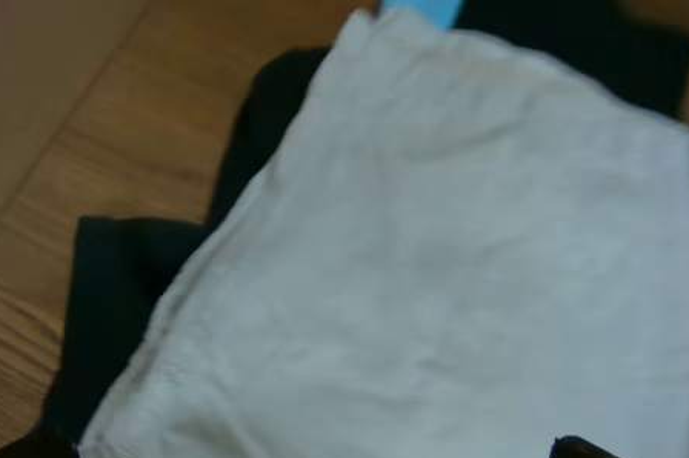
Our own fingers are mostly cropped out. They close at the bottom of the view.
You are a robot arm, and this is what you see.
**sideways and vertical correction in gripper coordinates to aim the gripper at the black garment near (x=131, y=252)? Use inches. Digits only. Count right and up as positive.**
-4.3, -1.8

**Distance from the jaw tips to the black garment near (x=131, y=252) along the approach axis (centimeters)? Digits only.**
20.4

